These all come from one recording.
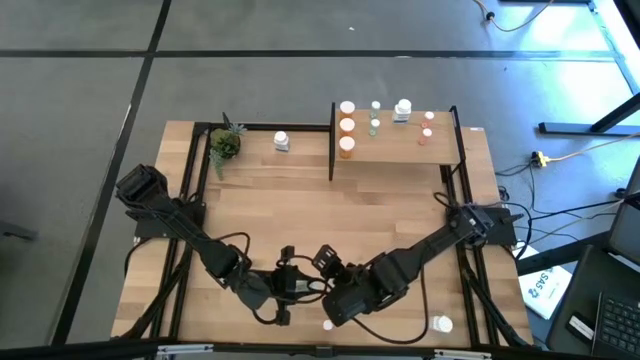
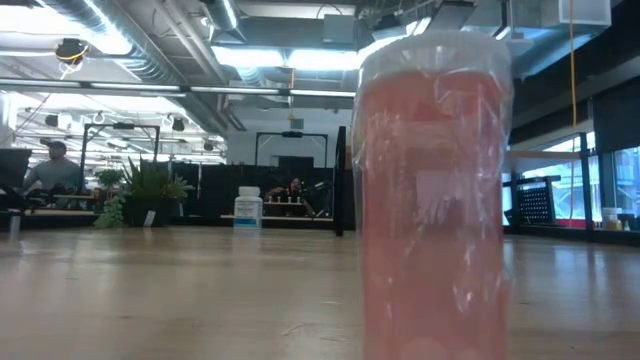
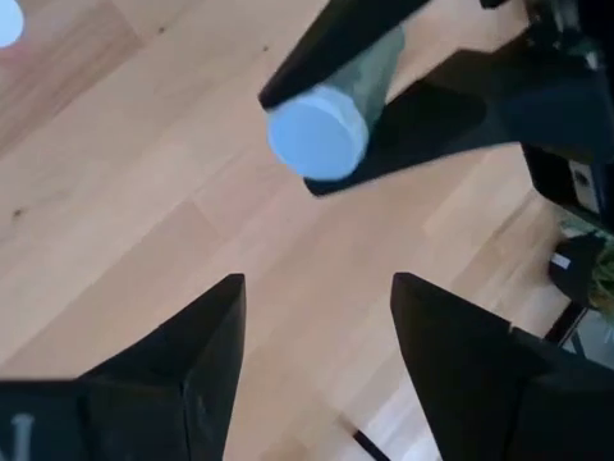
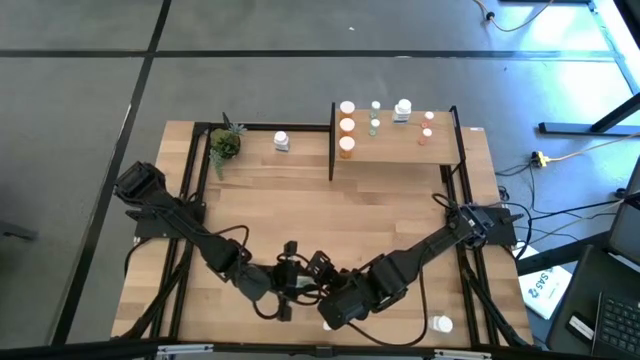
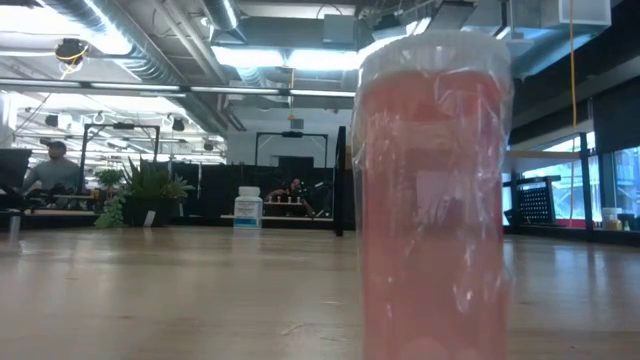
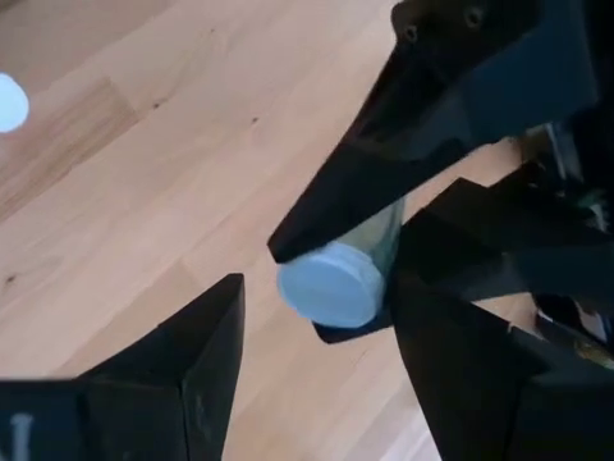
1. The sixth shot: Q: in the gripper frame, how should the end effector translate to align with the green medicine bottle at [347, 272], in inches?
0.3 in to the right / 0.4 in up.
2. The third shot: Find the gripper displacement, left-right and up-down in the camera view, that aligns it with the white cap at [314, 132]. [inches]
0.0 in to the left / 1.6 in up.
